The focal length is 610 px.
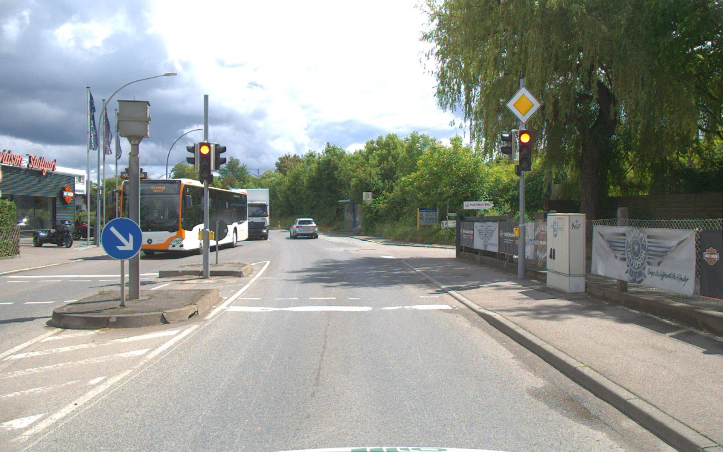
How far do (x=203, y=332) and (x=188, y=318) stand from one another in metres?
0.88

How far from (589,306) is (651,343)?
8.29 feet

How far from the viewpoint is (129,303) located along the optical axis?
9.29 metres

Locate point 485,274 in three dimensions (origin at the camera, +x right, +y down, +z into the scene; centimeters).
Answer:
(294, 123, 1521)

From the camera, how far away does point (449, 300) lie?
36.9ft

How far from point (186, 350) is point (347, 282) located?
7.51 metres

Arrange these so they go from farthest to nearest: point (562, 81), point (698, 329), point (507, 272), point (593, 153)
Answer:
point (593, 153), point (562, 81), point (507, 272), point (698, 329)

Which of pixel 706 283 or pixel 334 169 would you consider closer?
pixel 706 283

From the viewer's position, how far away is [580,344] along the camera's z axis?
6755 mm

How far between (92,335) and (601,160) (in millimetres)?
21510

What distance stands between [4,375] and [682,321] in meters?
7.82

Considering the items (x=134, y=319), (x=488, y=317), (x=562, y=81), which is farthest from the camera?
(x=562, y=81)

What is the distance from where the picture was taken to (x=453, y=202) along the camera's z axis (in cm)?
4062

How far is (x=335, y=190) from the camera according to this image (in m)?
66.0

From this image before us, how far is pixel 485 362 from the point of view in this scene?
6.42m

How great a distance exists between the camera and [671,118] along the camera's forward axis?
2027 cm

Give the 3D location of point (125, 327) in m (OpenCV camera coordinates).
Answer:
(-3.37, 1.39, 8.47)

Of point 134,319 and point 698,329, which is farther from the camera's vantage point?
point 134,319

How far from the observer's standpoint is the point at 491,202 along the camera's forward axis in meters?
41.8

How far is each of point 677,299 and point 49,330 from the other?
9209 millimetres

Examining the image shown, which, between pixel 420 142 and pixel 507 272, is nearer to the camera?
pixel 507 272

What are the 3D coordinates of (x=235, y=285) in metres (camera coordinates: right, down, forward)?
(-2.98, 1.35, 13.73)

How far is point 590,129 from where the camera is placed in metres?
23.2
